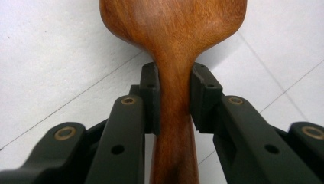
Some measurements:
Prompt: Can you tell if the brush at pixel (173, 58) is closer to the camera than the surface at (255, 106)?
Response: Yep

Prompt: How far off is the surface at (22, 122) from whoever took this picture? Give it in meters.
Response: The range from the camera to the surface at (22, 122) is 0.115 m.

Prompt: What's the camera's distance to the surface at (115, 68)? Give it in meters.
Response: The surface at (115, 68) appears at a camera distance of 0.124 m.

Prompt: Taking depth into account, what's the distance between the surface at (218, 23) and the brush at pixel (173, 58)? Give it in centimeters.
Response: In the real scene, the surface at (218, 23) and the brush at pixel (173, 58) are separated by 3.4 cm, point to point.

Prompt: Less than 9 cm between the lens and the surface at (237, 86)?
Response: Nope

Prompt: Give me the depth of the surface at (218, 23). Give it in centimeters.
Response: The camera sees the surface at (218, 23) at a depth of 9.9 cm.

